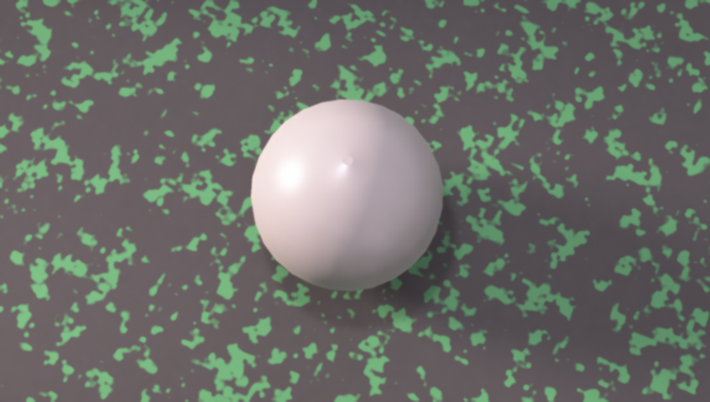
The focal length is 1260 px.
- the spot at pixel (403, 177) depth from viewpoint: 44.5cm
- depth at the ball at (347, 195): 43.8cm
- lens-to-spot at pixel (362, 148) distance: 44.3cm
- the spot at pixel (193, 382) distance from viewpoint: 48.7cm
- 3D distance between the ball at (347, 195) and the spot at pixel (293, 148): 2.8cm
- the spot at pixel (317, 358) to the spot at pixel (347, 241) straight line: 6.8cm
- the spot at pixel (293, 148) camera range: 44.9cm
